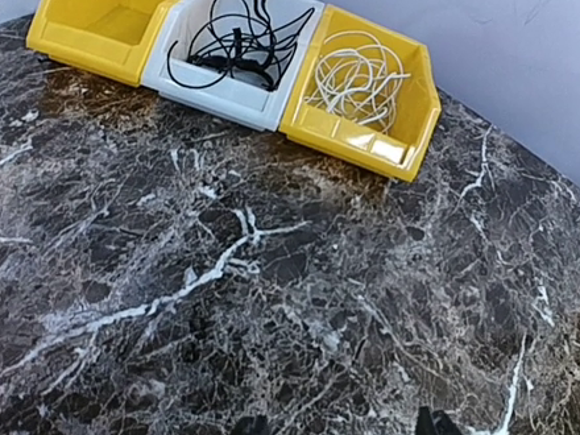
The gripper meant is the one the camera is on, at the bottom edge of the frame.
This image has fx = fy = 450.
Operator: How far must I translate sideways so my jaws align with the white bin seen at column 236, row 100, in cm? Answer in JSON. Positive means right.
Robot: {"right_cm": -8.1}
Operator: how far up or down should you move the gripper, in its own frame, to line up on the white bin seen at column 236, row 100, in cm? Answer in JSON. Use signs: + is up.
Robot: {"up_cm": 1.4}
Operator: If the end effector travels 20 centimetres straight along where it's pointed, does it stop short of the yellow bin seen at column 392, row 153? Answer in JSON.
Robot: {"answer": true}
